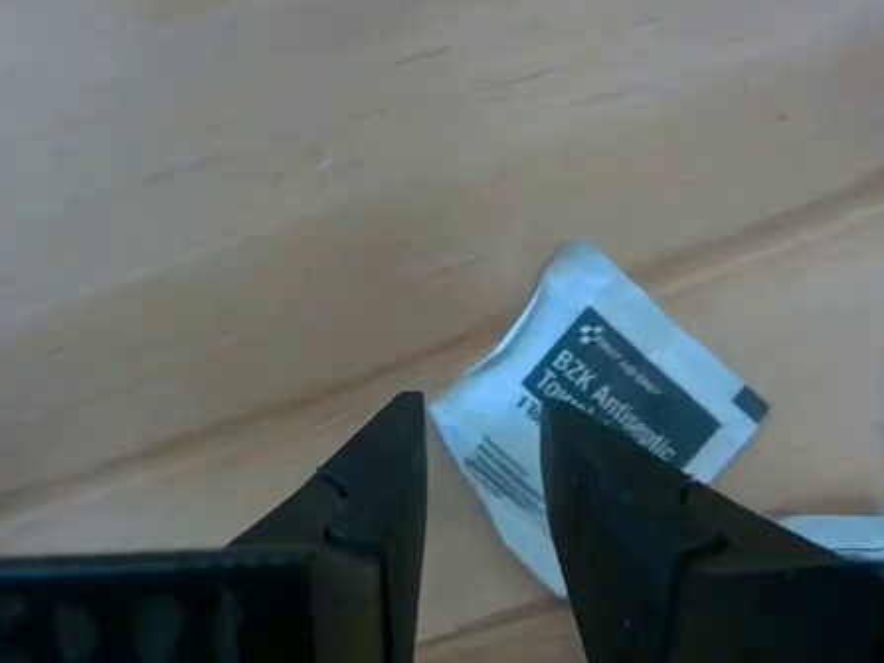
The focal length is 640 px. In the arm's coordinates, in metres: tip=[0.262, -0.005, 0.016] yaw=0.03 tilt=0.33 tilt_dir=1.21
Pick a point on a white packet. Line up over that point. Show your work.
White packet: at (596, 353)
Going straight down, the gripper lands at: (474, 405)
Offset right in the picture ~ 0.024 m
Offset up in the picture ~ 0.010 m
Picture right, in the arm's axes = (cos(yaw), sin(yaw)) = (cos(0.03), sin(0.03)) = (1.000, 0.030)
Picture up, in the arm's axes = (-sin(yaw), cos(yaw)) = (-0.030, 1.000)
Move = offset right * picture right + offset up * picture up = 0.024 * (1.000, 0.030) + 0.010 * (-0.030, 1.000) = (0.024, 0.011) m
Goal = tip + move = (0.262, -0.005) + (0.024, 0.011) = (0.286, 0.006) m
Distance to move = sqrt(0.024**2 + 0.011**2) = 0.026 m
Already lined up (within 0.02 m)? 0.026 >= 0.02, so no
